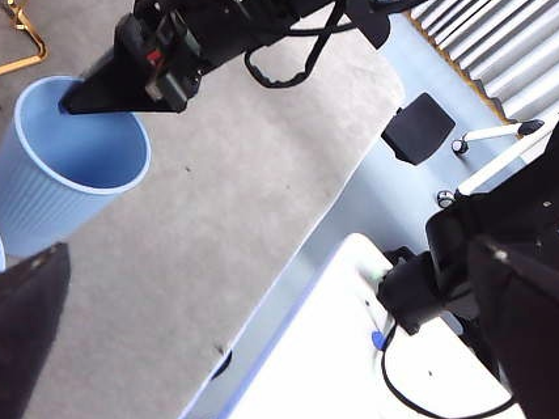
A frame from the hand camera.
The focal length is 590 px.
The pale blue ribbed cup near x=60, y=190 lies to the gripper's left.
The range from the camera to the pale blue ribbed cup near x=60, y=190 is 33.5 centimetres.
